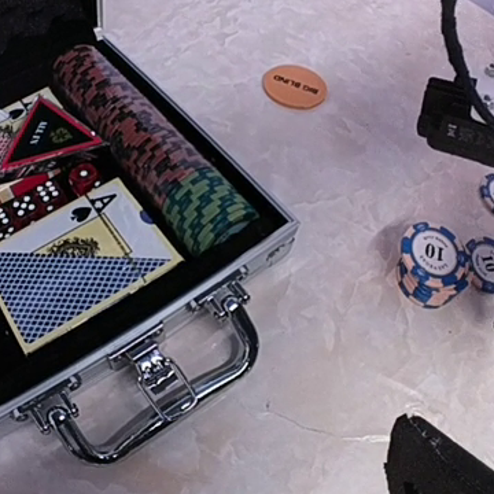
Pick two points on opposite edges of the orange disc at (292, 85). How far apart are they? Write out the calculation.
Real span ~ 4.9 cm
Opposite edges: (263, 80), (326, 93)
Apparent span = sqrt((326 - 263)**2 + (93 - 80)**2) = 64 px
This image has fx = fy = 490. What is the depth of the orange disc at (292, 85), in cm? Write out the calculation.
Distance = focal length * real span / apparent span = 490 * 4.9 / 64 = 37.5 cm
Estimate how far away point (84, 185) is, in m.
0.272
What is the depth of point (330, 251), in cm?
27.0
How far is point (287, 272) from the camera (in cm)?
26.3
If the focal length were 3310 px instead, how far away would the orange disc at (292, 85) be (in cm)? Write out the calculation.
Distance = focal length * real span / apparent span = 3310 * 4.9 / 64 = 253.4 cm
